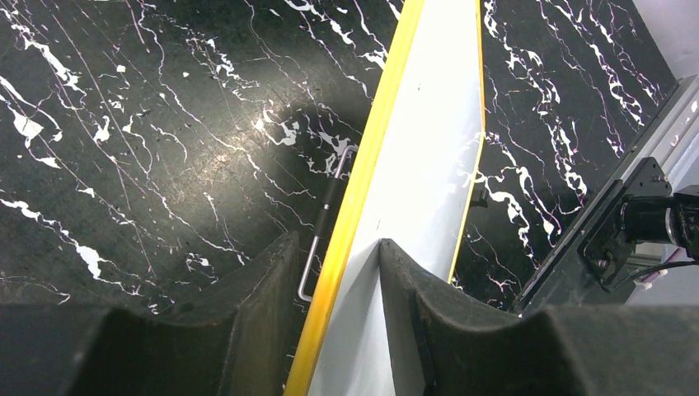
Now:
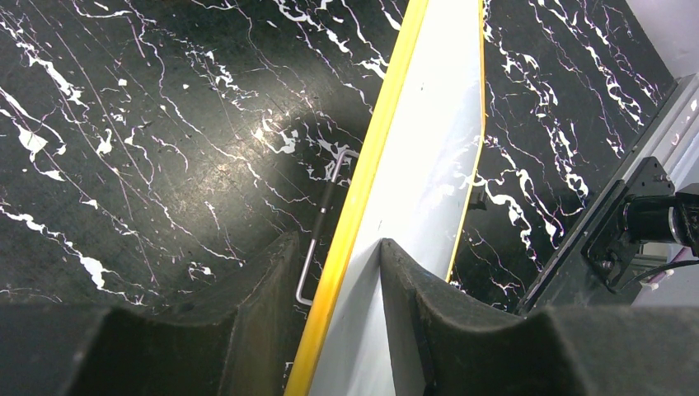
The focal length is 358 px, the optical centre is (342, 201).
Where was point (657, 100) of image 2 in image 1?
[658, 100]
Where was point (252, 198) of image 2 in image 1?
[252, 190]
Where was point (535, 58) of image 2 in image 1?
[539, 55]
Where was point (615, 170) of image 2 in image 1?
[614, 169]
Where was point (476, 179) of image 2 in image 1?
[477, 176]
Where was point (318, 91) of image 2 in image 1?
[320, 83]
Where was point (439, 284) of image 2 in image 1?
on the gripper
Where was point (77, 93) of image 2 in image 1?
[74, 79]
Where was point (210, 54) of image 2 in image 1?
[211, 41]
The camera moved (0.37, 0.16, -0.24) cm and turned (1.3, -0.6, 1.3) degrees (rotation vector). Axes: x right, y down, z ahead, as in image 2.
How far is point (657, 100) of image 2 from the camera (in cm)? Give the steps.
In image 1: (658, 100)
Lens distortion: small
Corrected for the turn = (658, 100) rotated by (-1.3, 0.6, -1.3) degrees = (660, 101)
Parallax in x = 660 - 657 = 3 px, too small to triangulate
Depth by eye ≈ 52.8 cm
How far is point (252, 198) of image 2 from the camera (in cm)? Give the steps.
In image 1: (252, 190)
Lens distortion: small
Corrected for the turn = (252, 190) rotated by (-1.3, 0.6, -1.3) degrees = (256, 200)
Parallax in x = 256 - 252 = 4 px, too small to triangulate
Depth by eye ≈ 32.5 cm
